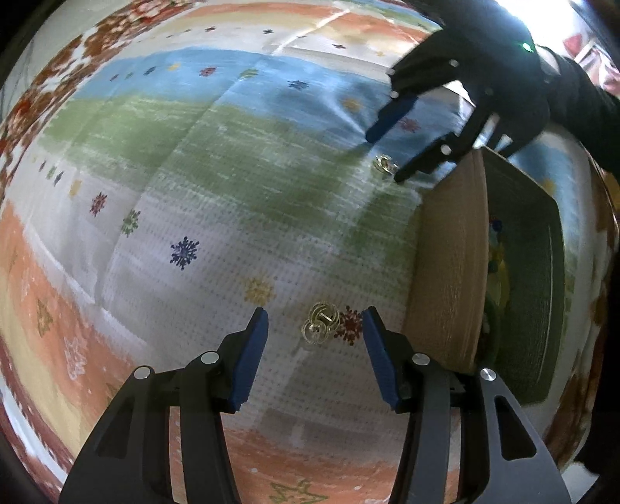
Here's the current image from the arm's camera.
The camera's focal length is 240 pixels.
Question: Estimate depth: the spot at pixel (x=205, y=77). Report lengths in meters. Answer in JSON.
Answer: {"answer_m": 0.195}

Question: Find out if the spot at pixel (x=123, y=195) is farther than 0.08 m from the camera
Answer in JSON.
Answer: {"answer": true}

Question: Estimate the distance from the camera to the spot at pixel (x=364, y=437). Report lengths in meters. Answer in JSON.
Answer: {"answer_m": 0.119}

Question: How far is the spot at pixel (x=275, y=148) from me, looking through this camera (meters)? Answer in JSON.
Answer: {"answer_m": 0.174}

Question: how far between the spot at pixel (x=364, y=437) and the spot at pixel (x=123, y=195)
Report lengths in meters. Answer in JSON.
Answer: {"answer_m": 0.259}

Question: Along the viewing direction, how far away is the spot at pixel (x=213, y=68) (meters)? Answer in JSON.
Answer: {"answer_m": 0.201}

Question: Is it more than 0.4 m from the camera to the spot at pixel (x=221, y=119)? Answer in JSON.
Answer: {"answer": false}

